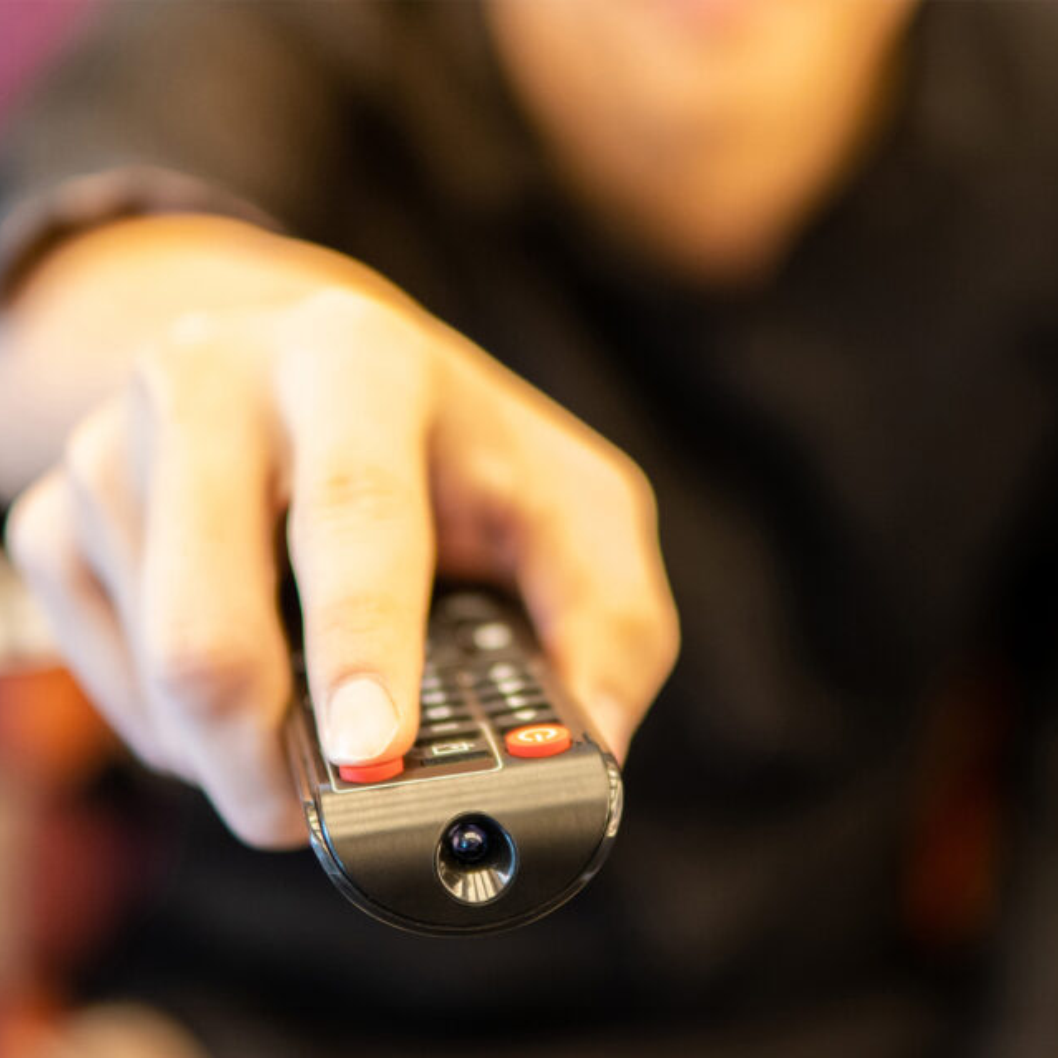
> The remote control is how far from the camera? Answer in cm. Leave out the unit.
30.2
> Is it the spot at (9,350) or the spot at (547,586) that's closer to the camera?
spot at (547,586)
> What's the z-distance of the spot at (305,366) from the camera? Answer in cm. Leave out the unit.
33.9
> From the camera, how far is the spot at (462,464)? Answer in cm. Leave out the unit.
35.4
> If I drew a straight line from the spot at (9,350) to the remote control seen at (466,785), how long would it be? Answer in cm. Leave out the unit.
18.4
